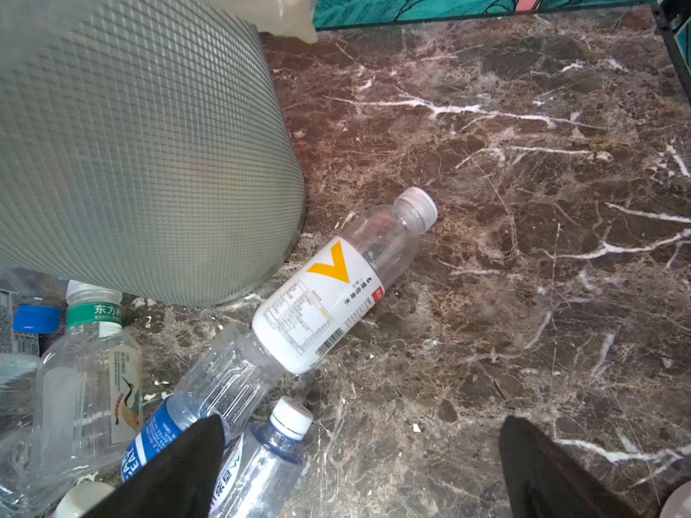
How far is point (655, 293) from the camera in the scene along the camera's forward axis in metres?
0.255

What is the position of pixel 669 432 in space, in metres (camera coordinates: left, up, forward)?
(-0.265, -0.132, 0.220)

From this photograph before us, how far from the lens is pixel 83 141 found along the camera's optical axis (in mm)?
126

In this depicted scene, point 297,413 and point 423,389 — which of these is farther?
point 423,389

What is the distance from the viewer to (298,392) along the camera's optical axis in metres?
0.271

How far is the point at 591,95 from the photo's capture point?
1.096ft

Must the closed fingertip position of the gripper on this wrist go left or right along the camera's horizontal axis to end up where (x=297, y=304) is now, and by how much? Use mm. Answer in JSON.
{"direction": "left", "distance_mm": 40}

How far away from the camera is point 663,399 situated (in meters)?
0.228

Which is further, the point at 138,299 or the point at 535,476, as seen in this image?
the point at 138,299

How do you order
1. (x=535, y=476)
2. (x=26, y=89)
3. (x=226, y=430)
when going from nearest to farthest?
(x=535, y=476), (x=26, y=89), (x=226, y=430)

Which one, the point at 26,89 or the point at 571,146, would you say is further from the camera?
the point at 571,146

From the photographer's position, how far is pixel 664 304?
0.251 m

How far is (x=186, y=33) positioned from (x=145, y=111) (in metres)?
0.037

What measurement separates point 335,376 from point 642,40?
526mm

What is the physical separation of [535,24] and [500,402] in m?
0.445

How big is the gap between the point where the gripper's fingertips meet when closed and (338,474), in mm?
193

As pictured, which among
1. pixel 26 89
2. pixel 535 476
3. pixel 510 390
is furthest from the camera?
pixel 510 390

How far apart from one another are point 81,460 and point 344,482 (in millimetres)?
200

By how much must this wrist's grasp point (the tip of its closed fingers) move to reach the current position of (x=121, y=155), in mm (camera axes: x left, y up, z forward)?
(108, 98, 49)

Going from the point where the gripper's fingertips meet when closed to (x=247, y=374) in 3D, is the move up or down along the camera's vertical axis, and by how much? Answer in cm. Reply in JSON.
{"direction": "down", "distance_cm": 3.1}

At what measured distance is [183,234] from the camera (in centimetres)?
20.0

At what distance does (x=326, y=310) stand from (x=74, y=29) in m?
0.182

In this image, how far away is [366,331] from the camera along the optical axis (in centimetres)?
28.1

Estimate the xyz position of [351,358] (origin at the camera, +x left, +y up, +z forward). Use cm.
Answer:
(-0.7, -8.9, 27.4)

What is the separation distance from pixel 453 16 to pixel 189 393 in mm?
553

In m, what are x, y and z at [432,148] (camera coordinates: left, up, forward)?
(-0.102, 0.120, 0.339)

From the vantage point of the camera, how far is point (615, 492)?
0.696 ft
